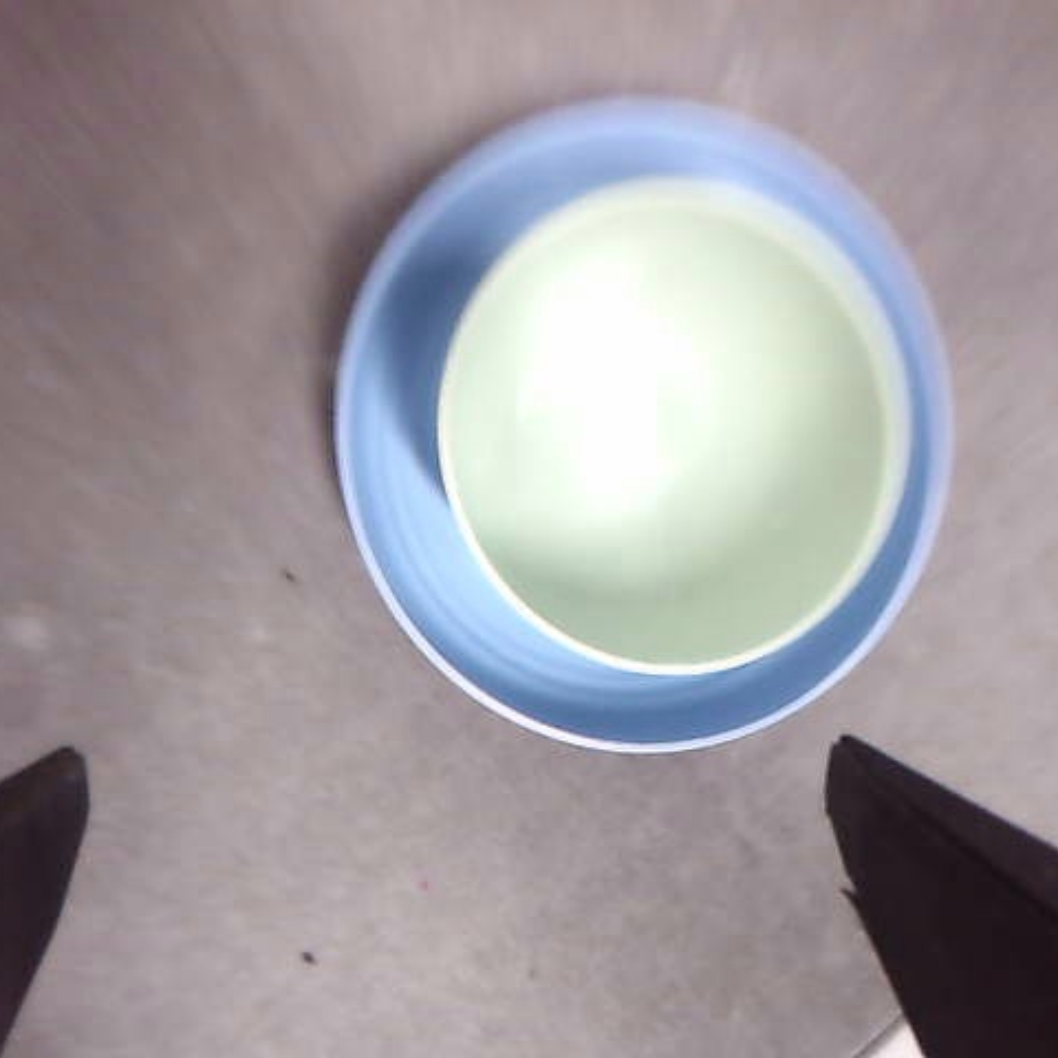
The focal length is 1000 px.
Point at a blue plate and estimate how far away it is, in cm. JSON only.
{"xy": [569, 153], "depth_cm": 33.0}
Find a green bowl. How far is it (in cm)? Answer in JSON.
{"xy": [673, 428], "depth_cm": 34.2}
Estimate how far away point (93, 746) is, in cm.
32.1
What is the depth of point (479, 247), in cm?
33.4
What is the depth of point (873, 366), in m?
0.299
